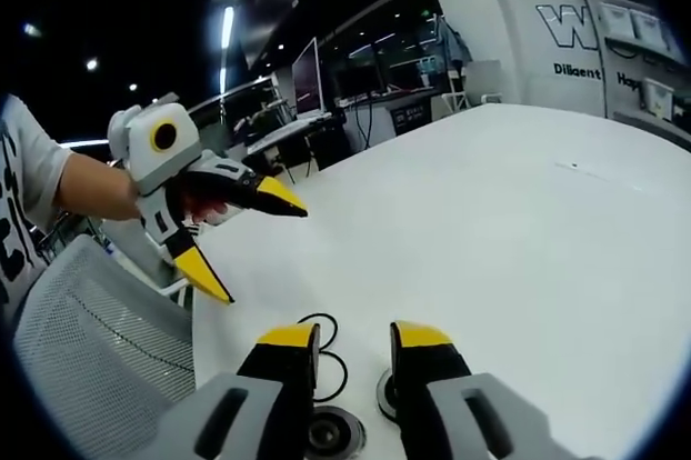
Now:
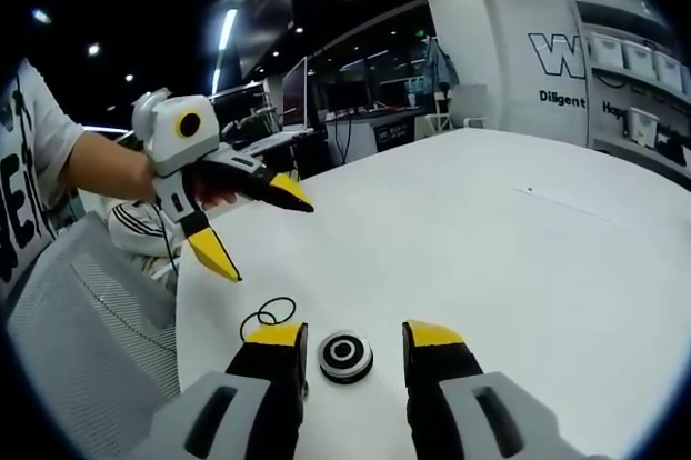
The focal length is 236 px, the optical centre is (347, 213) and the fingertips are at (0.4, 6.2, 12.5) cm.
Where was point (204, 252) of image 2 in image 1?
[191, 275]
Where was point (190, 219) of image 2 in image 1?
[175, 239]
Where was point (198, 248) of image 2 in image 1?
[184, 271]
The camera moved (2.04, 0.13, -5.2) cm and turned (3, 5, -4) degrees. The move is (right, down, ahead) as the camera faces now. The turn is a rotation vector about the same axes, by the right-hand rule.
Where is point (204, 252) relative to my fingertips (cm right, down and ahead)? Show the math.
Same point in image 1: (191, 275)
Lens distortion: too large to triangulate
Depth by eye ≈ 14.5 cm
Right of the camera ≈ -10.2 cm
Down from the camera ≈ 2.8 cm
Offset = (right, down, depth) − fingertips = (-10.2, 2.8, 14.5) − (0.4, 6.2, 12.5) = (-10.6, -3.4, 2.0) cm
Would the fingertips close on that exact spot? no
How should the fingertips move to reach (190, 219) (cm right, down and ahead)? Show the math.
Same point in image 1: (175, 239)
Lens distortion: too large to triangulate
Depth by eye ≈ 15.9 cm
Right of the camera ≈ -12.6 cm
Down from the camera ≈ 0.5 cm
Offset = (right, down, depth) − fingertips = (-12.6, 0.5, 15.9) − (0.4, 6.2, 12.5) = (-13.0, -5.7, 3.4) cm
Would the fingertips close on that exact spot? no
